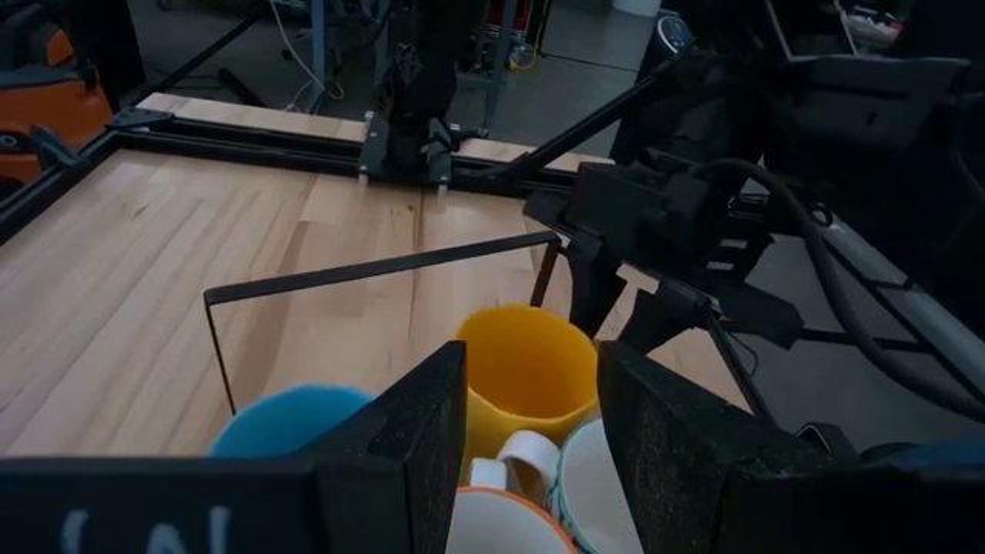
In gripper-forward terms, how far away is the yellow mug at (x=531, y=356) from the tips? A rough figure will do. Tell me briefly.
It's 19 cm.

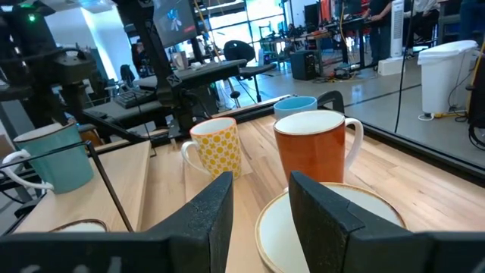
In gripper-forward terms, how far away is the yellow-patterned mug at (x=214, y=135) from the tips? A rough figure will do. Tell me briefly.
It's 30 cm.

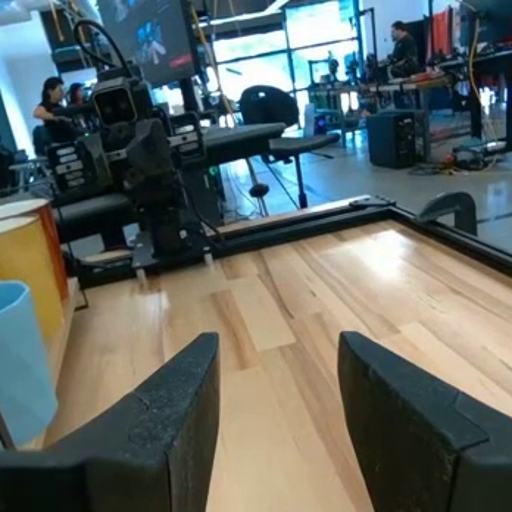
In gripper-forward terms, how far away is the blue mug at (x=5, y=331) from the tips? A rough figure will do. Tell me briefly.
It's 17 cm.

